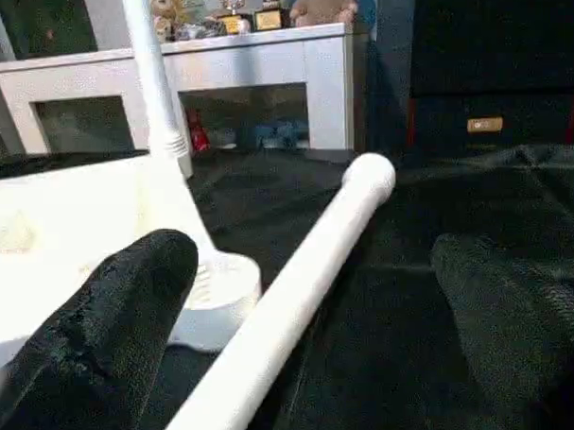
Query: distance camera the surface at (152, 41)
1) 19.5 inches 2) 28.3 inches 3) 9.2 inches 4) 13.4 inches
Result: 1
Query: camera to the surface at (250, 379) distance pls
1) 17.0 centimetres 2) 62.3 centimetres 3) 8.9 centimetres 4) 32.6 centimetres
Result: 1
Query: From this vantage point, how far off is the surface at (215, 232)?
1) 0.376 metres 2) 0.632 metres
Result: 1
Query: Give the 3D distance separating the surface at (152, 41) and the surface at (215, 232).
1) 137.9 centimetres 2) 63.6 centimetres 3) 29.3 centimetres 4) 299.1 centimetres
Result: 3
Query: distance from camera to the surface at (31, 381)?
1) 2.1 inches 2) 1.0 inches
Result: 1
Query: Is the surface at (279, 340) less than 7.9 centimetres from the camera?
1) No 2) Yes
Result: 1
